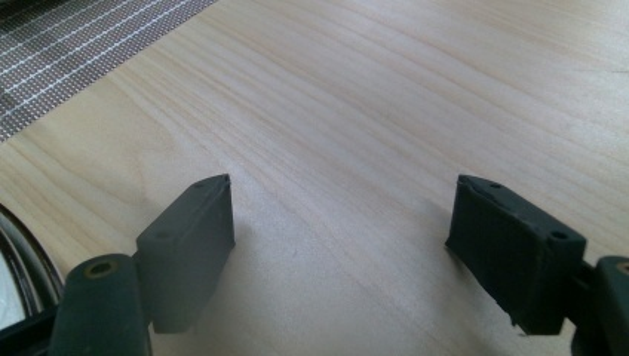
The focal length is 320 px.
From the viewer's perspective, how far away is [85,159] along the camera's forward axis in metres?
0.122

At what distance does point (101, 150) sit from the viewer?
4.89 inches

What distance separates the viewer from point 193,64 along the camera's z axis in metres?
0.147

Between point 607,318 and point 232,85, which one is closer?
point 607,318

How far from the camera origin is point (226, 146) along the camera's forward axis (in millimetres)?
124

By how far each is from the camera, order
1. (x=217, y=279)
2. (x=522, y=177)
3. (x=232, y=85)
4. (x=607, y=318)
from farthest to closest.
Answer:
(x=232, y=85), (x=522, y=177), (x=217, y=279), (x=607, y=318)

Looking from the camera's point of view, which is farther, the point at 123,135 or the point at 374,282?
the point at 123,135

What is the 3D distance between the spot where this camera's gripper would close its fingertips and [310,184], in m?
0.011

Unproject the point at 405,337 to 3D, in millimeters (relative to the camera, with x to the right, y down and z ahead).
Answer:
(26, 46, 91)

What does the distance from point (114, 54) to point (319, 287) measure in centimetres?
14.3

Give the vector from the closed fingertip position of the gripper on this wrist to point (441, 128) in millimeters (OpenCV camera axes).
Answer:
(42, -26, 15)

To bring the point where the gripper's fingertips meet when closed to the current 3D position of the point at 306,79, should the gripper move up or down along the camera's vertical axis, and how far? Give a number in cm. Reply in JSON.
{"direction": "up", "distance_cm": 4.9}

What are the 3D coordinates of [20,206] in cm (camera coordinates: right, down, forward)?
(-10.3, 1.1, 11.3)

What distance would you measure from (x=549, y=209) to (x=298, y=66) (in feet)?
0.370

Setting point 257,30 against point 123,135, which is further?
point 257,30

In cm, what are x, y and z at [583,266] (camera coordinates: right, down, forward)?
(5.3, 1.8, 6.3)

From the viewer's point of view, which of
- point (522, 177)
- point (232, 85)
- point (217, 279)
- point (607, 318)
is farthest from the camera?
point (232, 85)

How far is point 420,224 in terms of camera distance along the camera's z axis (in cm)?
10.7

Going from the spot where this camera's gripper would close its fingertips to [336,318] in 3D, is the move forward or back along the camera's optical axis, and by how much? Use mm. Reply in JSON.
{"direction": "back", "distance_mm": 19}

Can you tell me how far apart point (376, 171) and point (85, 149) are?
0.112m

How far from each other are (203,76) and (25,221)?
0.085 meters

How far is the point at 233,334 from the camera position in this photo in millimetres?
92

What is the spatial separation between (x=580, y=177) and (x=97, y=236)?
17.0 cm

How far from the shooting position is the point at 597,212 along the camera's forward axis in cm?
10.8

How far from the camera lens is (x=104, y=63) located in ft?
0.487

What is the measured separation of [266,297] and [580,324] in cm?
7.5

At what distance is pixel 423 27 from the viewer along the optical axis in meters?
0.158
